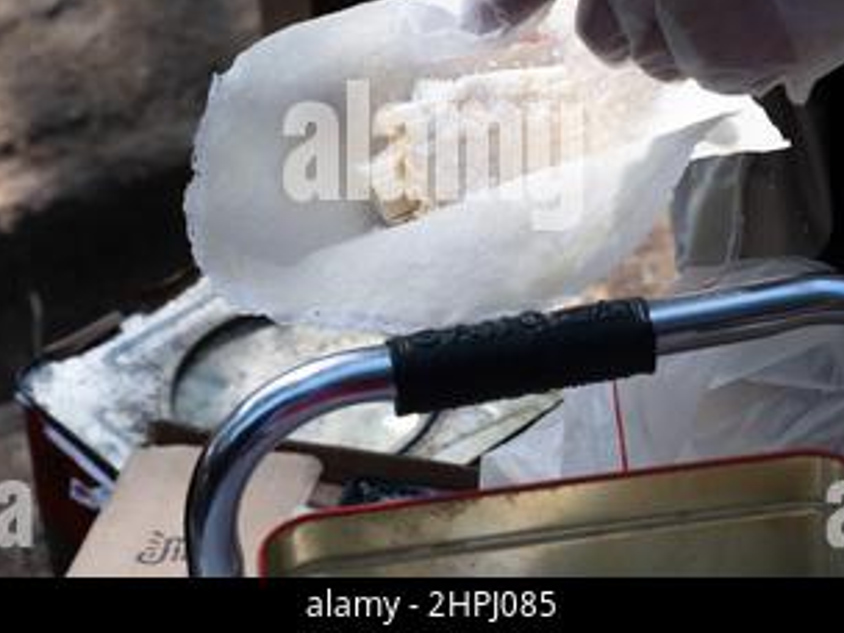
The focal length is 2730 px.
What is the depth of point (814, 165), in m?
1.406
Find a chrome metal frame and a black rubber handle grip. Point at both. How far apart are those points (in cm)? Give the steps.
Chrome metal frame: pixel (670, 337), depth ≈ 104.4 cm
Black rubber handle grip: pixel (520, 356), depth ≈ 103.1 cm
Difference in the image plane ≈ 5.8 cm
Depth difference = 104.4 - 103.1 = 1.3 cm
Total distance = √(difference in the image plane² + depth difference²) = √(5.8² + 1.3²) = 5.9 cm
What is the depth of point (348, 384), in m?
1.027
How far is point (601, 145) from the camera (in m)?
1.241
